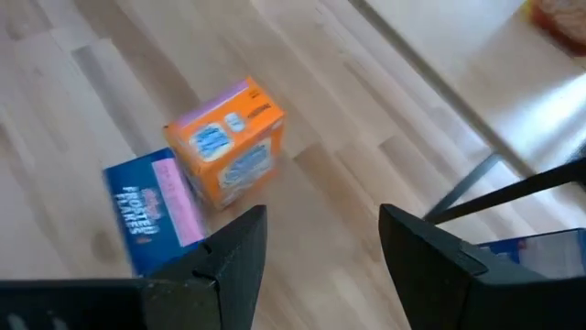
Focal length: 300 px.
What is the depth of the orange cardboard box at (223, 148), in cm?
20.0
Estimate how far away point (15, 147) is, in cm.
29.1
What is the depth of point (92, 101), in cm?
31.9
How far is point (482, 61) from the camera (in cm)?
21.5
